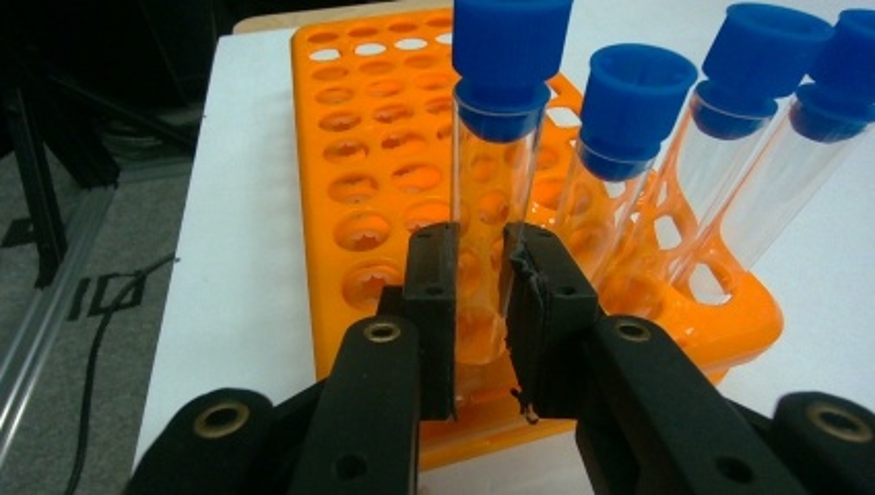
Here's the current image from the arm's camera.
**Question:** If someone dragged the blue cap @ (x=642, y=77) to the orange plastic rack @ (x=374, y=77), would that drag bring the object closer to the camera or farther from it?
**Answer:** farther

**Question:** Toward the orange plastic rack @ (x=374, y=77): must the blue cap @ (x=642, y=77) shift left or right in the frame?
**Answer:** left

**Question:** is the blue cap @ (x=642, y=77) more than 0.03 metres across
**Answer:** no

